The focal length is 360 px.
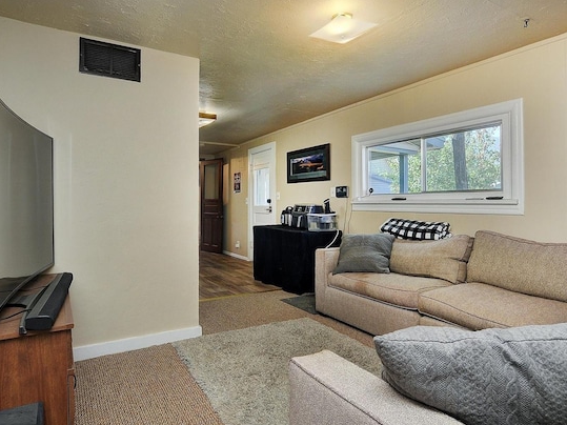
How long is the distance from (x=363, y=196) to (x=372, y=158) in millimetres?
448

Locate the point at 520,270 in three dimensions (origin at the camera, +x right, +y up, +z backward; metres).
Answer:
(1.56, -0.39, -2.44)

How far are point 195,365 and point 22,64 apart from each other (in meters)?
2.21

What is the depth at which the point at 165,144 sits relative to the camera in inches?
106

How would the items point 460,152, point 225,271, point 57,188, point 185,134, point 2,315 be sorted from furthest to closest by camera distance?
point 225,271 → point 460,152 → point 185,134 → point 57,188 → point 2,315

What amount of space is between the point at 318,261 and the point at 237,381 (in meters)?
1.60

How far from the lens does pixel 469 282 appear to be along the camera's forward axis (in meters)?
2.74

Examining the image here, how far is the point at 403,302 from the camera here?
8.67 feet

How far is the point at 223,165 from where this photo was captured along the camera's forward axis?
24.7ft

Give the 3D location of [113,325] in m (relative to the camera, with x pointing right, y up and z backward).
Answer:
(-1.23, -0.81, -2.50)

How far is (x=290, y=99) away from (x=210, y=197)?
4208 mm

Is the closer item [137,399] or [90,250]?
[137,399]

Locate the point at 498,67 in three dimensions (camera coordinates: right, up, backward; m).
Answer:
(1.71, 1.16, -2.96)

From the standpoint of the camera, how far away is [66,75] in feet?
7.64

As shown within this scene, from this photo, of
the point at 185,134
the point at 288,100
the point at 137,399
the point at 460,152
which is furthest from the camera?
the point at 288,100

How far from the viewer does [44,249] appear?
1.99 m

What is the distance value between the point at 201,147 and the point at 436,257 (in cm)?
537

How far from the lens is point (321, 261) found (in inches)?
136

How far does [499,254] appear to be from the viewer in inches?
103

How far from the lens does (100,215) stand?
245cm

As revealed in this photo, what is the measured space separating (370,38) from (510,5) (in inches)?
32.1

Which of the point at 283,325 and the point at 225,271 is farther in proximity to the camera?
the point at 225,271
